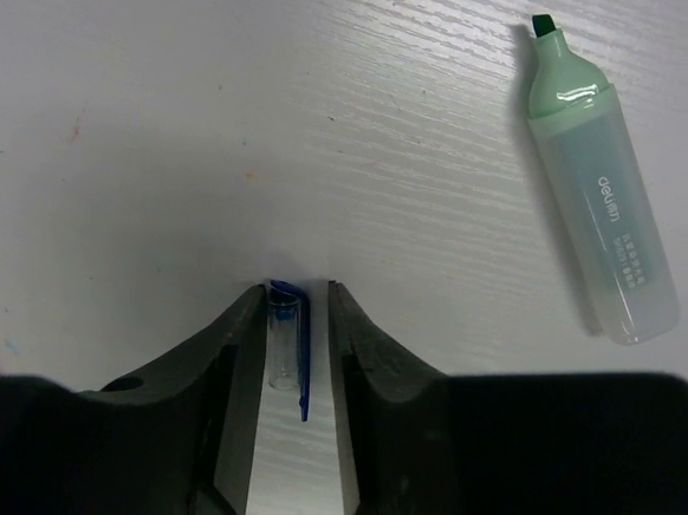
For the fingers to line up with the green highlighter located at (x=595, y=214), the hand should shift 0.089 m right.
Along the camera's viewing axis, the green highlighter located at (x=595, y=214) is 0.138 m out.
